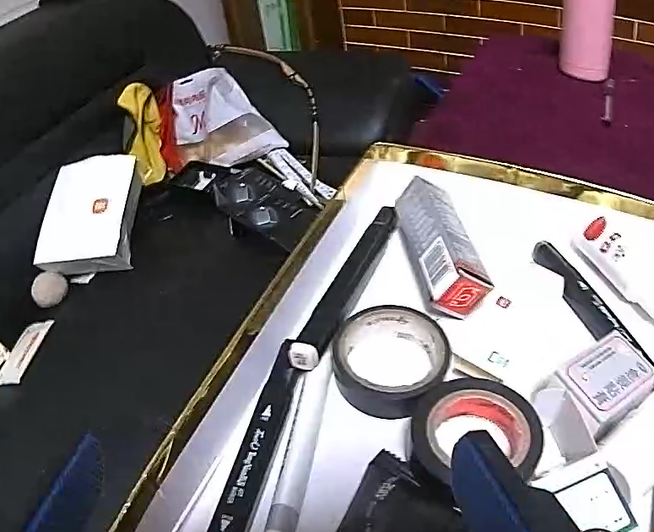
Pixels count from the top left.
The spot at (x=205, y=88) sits 104 centimetres from the camera.
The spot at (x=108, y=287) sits 87 centimetres from the camera.
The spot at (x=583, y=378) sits 21 centimetres from the camera.
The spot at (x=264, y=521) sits 20 centimetres from the camera.
